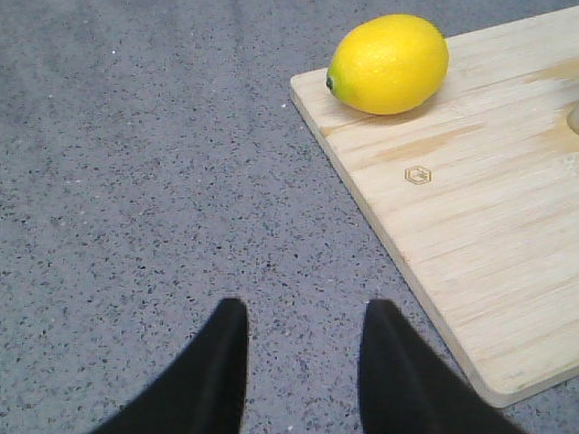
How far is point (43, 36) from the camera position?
1.673ft

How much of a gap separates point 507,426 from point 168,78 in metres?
0.428

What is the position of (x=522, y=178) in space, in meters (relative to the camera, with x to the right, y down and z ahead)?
(0.147, -0.024, 0.339)

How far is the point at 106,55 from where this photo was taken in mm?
484

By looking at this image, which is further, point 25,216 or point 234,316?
point 25,216

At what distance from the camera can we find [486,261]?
0.292 m

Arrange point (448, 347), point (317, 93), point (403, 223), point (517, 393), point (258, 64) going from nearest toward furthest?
point (517, 393), point (448, 347), point (403, 223), point (317, 93), point (258, 64)

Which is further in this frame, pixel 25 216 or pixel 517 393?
pixel 25 216

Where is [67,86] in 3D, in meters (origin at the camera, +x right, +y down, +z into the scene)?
(-0.183, -0.108, 0.452)

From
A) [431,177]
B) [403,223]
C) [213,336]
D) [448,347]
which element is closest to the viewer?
[213,336]

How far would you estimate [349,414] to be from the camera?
25.9 cm

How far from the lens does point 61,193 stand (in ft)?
1.202

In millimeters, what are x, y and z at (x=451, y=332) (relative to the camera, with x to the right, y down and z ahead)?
(78, 55, 265)

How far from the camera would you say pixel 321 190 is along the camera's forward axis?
1.169 feet

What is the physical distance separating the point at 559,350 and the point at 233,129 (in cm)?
25.7

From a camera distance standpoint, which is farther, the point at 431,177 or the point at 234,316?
the point at 431,177

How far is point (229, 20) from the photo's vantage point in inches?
20.54

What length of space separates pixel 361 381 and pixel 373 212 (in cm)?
21.0

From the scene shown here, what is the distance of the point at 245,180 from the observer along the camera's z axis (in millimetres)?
367

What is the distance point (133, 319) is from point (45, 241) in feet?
0.283

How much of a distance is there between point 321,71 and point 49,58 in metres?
0.247

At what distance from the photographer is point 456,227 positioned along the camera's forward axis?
1.006 feet

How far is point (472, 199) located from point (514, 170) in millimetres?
47
